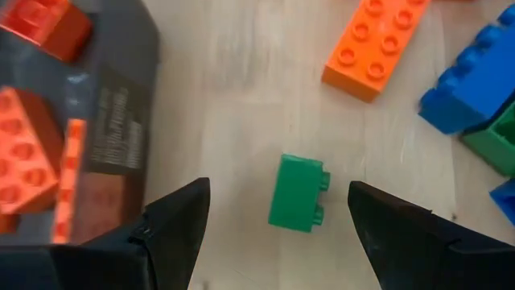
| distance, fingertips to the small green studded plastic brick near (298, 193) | 0.01 m |
